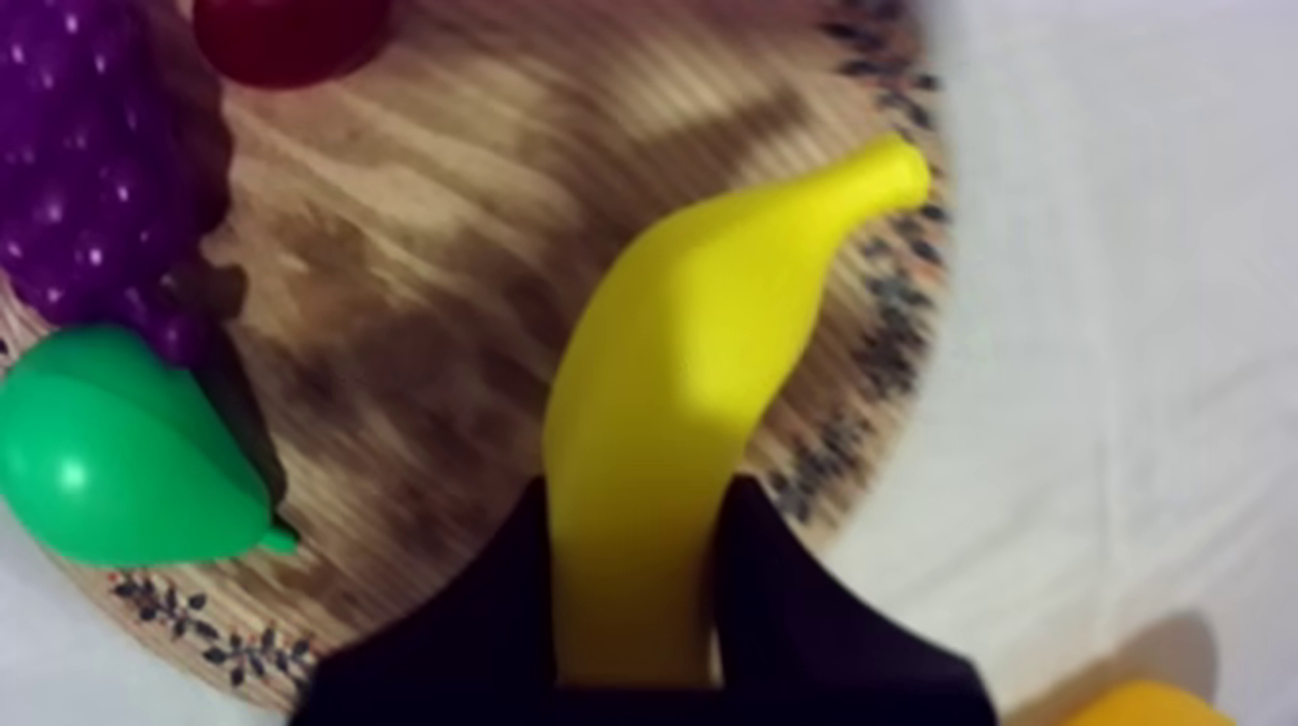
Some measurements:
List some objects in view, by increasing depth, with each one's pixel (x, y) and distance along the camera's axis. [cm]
1. purple toy grapes: [97, 199], 12.4 cm
2. green toy pear: [112, 454], 12.9 cm
3. round wooden plate: [404, 257], 18.1 cm

